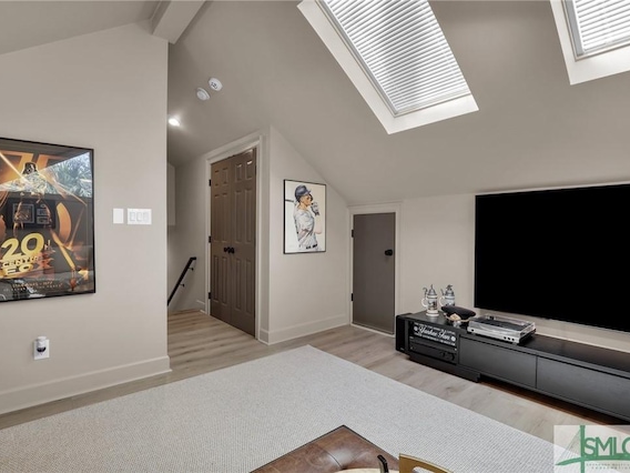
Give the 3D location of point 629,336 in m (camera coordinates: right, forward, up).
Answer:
(2.26, 2.42, -0.72)

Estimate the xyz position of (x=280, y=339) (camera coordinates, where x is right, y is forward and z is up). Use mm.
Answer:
(-392, 3727, -1149)

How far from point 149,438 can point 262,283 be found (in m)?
1.97

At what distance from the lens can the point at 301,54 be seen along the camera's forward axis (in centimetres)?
277

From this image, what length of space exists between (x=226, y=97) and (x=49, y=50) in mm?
1591

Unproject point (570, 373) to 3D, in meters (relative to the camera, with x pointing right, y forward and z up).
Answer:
(1.72, 2.26, -0.93)

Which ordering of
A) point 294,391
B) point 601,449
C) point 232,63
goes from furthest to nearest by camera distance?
1. point 232,63
2. point 294,391
3. point 601,449

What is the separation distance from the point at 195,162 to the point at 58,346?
136 inches

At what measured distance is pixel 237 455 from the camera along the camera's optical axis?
181 centimetres

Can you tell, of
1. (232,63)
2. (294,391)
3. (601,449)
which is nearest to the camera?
(601,449)

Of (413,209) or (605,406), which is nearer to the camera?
(605,406)

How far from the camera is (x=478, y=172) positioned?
2.97 metres

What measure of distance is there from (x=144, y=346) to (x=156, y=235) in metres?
0.93

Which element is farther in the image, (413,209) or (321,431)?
(413,209)

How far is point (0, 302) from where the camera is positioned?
2191 millimetres

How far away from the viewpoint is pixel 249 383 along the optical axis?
8.72ft

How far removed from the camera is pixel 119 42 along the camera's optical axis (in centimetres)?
265

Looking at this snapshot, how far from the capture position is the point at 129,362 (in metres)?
2.69

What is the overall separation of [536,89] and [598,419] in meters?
2.19

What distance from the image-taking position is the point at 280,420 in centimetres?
215

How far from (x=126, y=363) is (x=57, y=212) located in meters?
1.28

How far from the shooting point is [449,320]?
302 centimetres

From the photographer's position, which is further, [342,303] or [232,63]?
[342,303]
